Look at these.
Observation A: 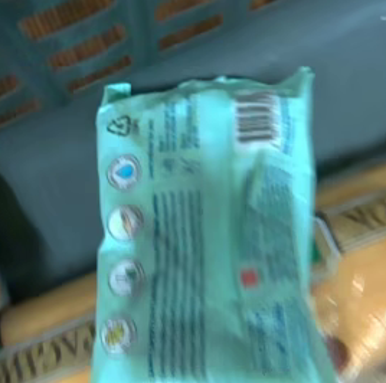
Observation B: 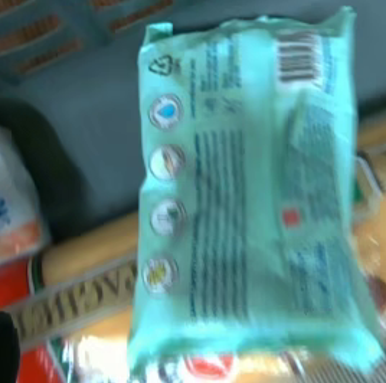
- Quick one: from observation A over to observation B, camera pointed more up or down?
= down
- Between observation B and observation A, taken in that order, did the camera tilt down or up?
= up
